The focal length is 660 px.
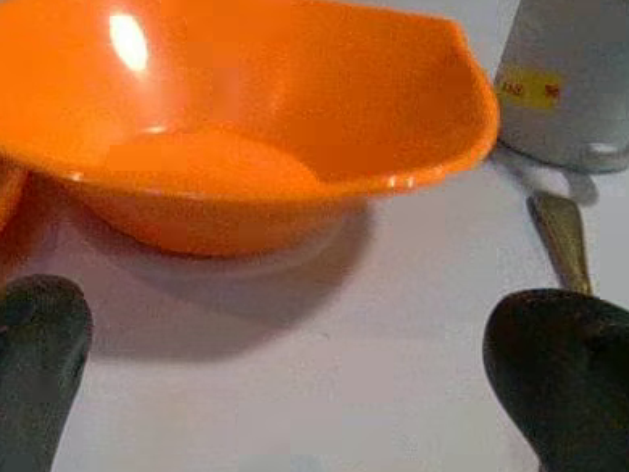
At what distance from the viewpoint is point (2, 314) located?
78 millimetres

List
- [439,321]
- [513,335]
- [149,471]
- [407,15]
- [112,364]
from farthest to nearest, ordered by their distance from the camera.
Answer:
1. [407,15]
2. [439,321]
3. [112,364]
4. [149,471]
5. [513,335]

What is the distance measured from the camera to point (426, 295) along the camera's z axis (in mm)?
213

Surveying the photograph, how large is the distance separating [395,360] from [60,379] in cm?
11.6

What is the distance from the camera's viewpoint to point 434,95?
241 millimetres

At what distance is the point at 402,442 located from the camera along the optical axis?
0.161 metres

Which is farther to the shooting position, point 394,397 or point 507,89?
point 507,89

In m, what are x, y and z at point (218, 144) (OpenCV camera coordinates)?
(-0.040, -0.038, 0.271)

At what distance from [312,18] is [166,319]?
0.155 meters

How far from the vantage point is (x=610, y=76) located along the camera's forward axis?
280 mm

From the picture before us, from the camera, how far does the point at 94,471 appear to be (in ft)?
0.455

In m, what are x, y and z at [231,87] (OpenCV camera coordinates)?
(-0.036, -0.063, 0.279)

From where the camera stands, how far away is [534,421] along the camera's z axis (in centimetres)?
9.3

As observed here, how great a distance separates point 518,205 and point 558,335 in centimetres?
19.5

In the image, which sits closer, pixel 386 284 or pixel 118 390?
pixel 118 390

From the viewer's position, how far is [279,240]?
20.5 cm

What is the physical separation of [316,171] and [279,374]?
10.9 cm
